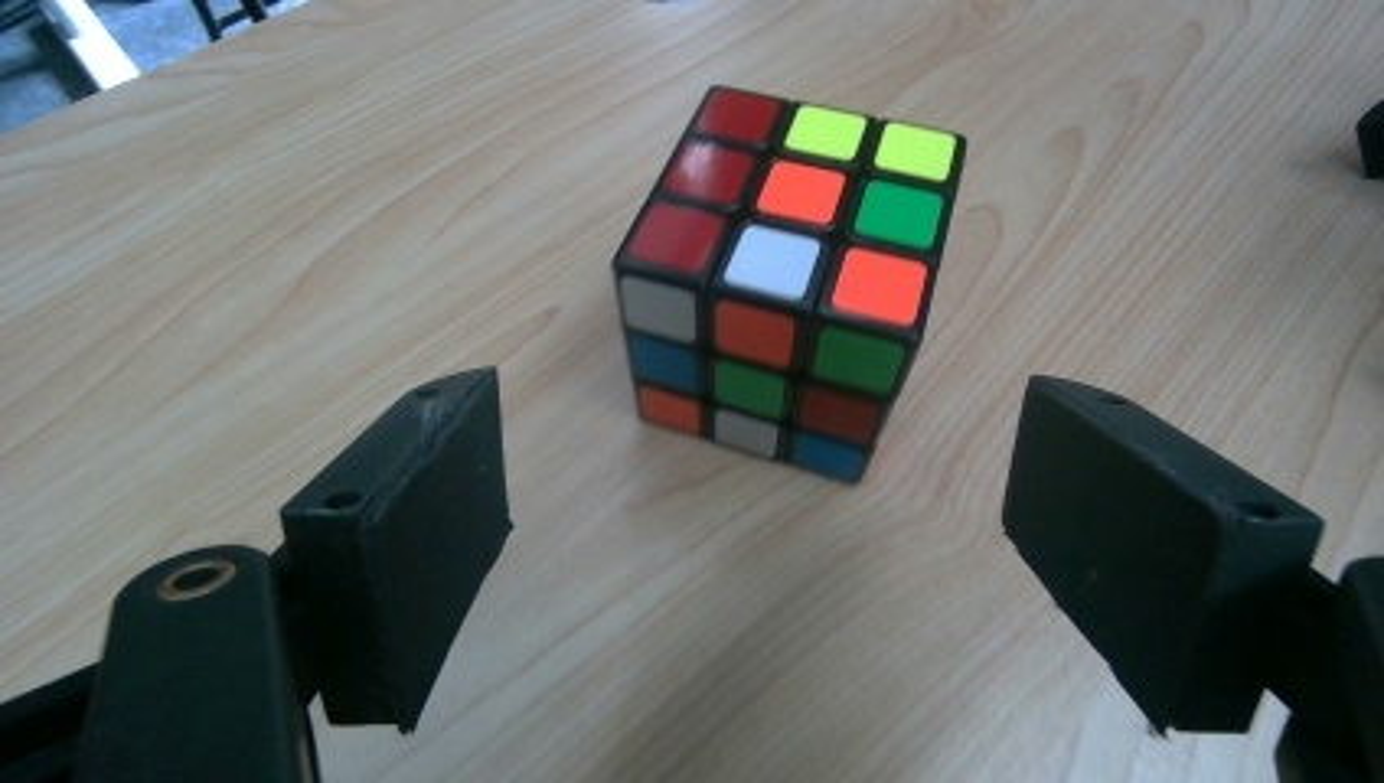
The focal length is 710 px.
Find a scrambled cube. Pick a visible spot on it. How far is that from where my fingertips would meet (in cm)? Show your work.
Where the fingertips would meet: at (752, 439), depth ≈ 11.4 cm
Scrambled cube: at (781, 278), depth ≈ 12.5 cm
Ahead = object depth - fingertip depth = 12.5 - 11.4 = 1.1 cm
Right of the fingertips ≈ 0.6 cm
Down from the fingertips ≈ -2.7 cm
Straight-line distance = √(ahead² + right² + down²) = √(1.1² + 0.6² + (-2.7)²) = 3.0 cm
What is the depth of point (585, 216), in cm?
21.1
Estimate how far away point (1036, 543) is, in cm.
9.2
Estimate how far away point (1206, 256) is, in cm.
19.9
